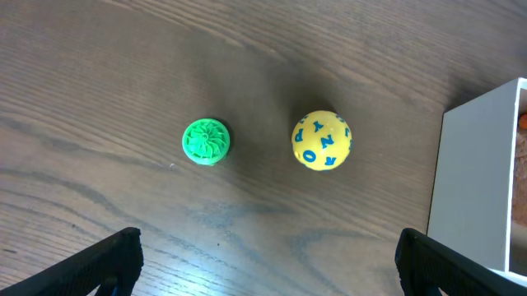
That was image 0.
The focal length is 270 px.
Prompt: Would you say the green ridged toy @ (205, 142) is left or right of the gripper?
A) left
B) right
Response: A

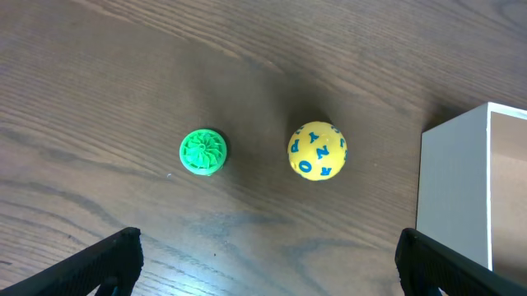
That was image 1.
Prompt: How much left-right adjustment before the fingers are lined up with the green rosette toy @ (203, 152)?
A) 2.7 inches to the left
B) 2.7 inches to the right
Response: A

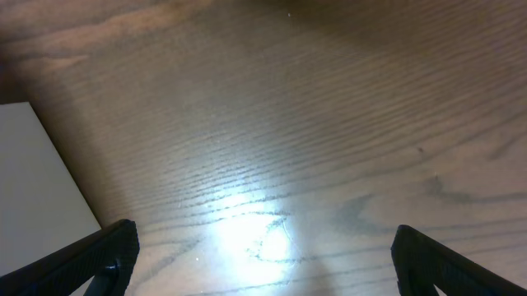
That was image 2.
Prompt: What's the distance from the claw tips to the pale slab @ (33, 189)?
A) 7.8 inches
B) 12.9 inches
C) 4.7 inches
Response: A

